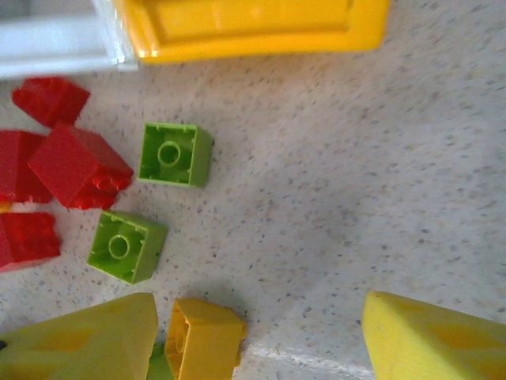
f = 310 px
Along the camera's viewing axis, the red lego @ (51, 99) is 18.7 centimetres out.
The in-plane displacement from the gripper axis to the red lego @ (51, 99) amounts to 12.6 centimetres to the left and 4.1 centimetres up.
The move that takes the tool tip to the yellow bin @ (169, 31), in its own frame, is 4.2 centimetres to the left, 7.7 centimetres up and 9.8 centimetres forward.
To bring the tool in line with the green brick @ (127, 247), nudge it left.
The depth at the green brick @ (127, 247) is 17.3 centimetres.
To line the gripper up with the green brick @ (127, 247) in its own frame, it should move 7.3 centimetres to the left and 3.1 centimetres down.
